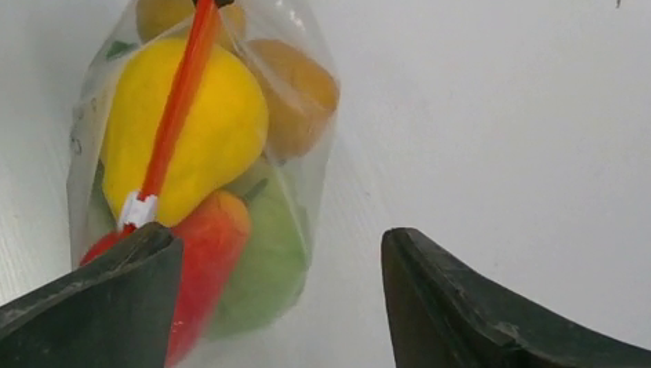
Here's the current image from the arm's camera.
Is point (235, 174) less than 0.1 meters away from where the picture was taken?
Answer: no
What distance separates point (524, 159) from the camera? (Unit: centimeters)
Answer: approx. 50.7 centimeters
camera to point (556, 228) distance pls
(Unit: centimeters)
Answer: approx. 49.8 centimeters
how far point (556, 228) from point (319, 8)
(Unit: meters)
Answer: approx. 0.267 meters
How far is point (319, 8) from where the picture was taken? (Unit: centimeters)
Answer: approx. 49.7 centimeters
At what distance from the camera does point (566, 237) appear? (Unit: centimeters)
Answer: approx. 49.8 centimeters
